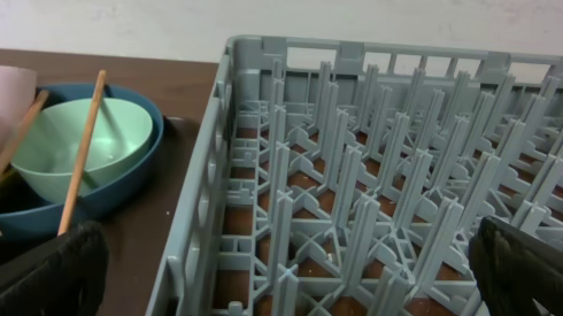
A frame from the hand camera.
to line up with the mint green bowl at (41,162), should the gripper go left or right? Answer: left
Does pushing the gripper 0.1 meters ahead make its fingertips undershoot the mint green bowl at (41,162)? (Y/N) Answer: Y
